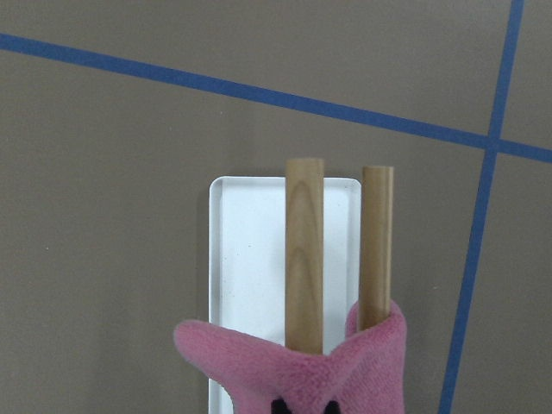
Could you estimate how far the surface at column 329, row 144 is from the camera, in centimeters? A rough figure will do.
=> Depth: 28cm.
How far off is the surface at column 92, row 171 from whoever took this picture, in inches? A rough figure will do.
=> The depth is 10in.
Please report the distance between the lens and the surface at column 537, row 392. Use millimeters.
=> Roughly 311mm from the viewpoint.
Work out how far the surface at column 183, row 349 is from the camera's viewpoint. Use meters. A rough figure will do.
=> 0.15m from the camera.
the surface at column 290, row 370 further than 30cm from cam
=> no
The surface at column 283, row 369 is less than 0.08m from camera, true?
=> no
